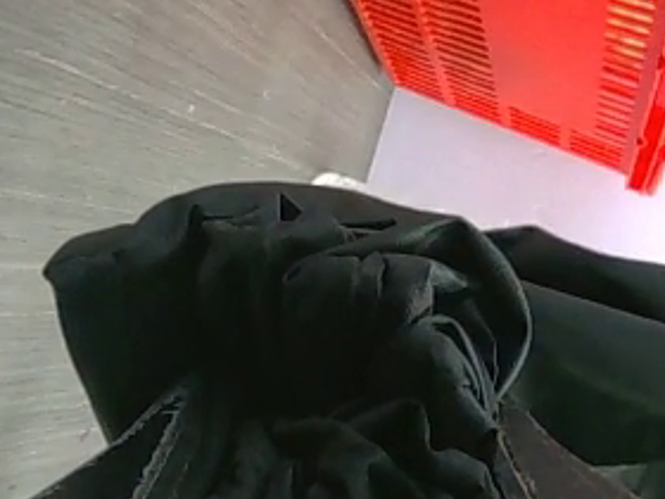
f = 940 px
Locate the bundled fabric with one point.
(314, 310)

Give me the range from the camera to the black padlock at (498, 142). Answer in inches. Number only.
not in view

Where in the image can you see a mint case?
not visible

